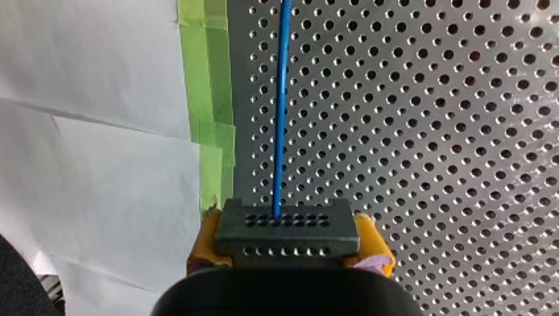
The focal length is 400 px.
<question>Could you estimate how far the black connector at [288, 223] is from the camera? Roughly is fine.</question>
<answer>About 0.12 m.</answer>
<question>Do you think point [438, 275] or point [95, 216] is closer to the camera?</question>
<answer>Point [438, 275].</answer>
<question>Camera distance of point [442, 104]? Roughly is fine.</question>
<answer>About 0.35 m.</answer>
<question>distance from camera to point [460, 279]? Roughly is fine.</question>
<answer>About 0.40 m.</answer>
